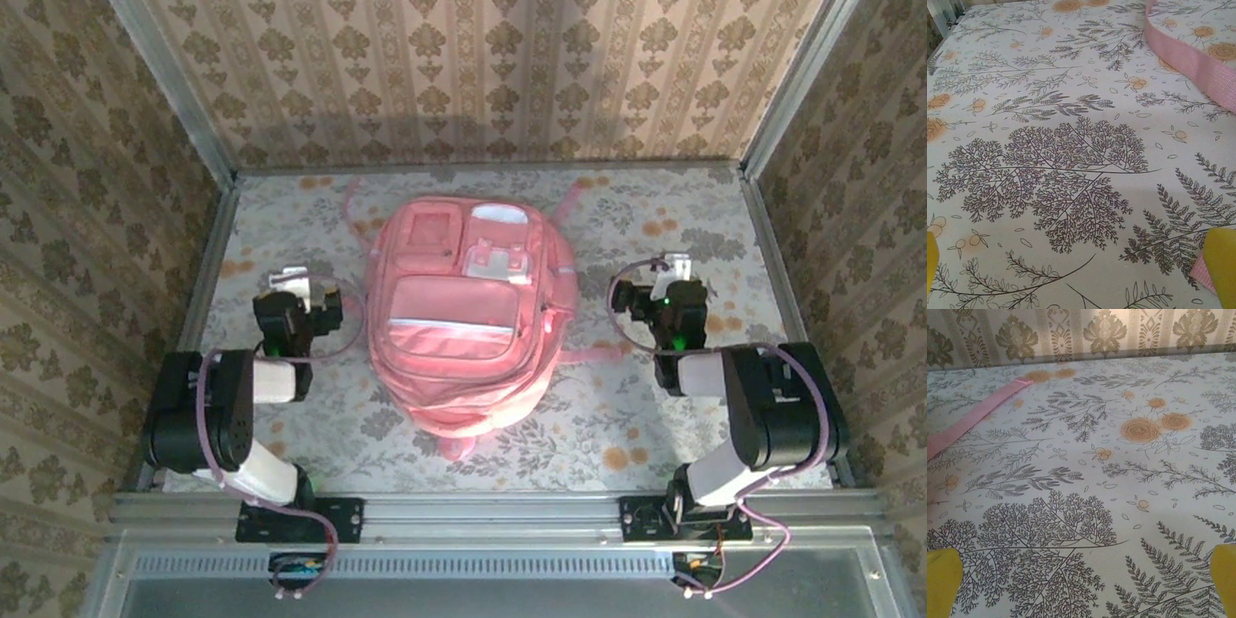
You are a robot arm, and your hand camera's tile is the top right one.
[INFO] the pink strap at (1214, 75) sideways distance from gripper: Right 11.6 centimeters.
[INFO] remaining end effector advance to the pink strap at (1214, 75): 14.5 centimeters.
